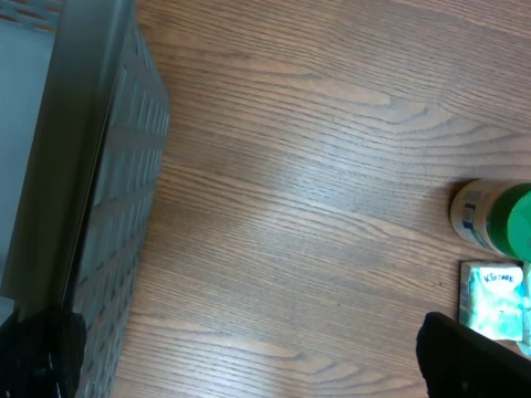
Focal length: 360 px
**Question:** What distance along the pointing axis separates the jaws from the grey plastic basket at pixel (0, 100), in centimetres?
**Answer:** 28.6 centimetres

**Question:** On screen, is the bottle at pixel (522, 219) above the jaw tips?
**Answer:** yes

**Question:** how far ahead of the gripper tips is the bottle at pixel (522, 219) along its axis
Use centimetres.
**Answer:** 17.9 centimetres

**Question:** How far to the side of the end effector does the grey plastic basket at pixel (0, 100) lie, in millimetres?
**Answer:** left: 243 millimetres

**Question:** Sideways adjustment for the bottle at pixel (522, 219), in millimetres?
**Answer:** right: 222 millimetres

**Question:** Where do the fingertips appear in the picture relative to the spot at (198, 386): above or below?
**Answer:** above

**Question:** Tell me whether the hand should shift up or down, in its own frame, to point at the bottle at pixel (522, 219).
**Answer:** down

